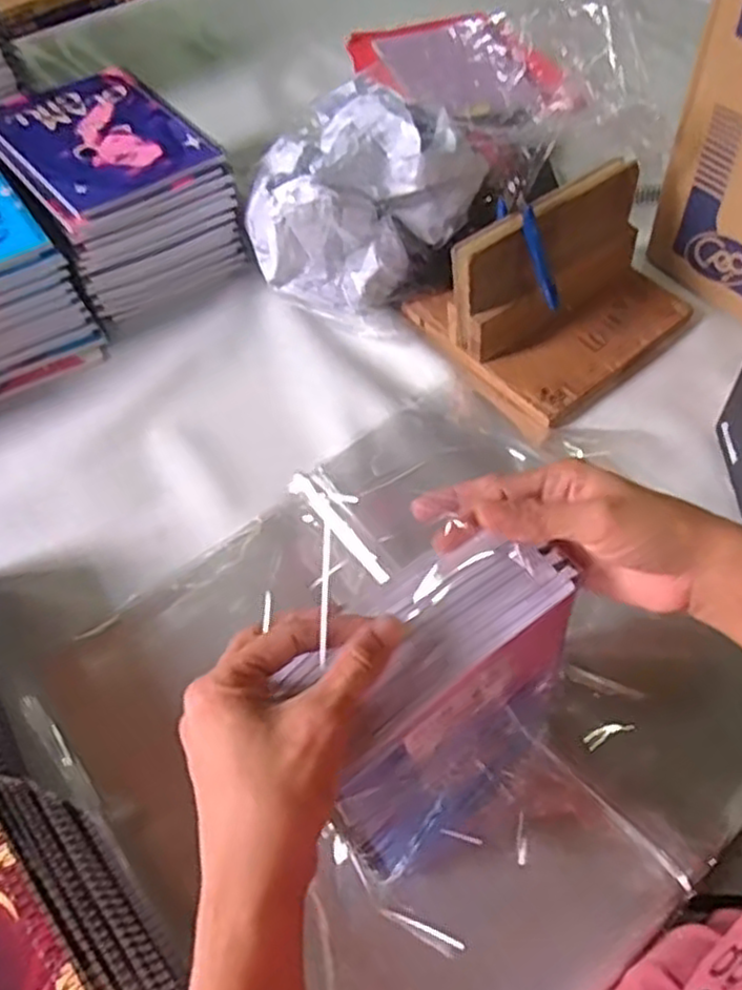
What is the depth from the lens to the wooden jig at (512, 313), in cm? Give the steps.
Edge pixels: (414, 326), (637, 165)
True size across the view ≈ 25.7 cm
Size in pixels = √((637 − 414)² + (326 − 165)²) = 275 px
Focal length ≈ 740 px
Depth = focal length × true size / size in pixels = 740 × 25.7 / 275 = 69.2 cm
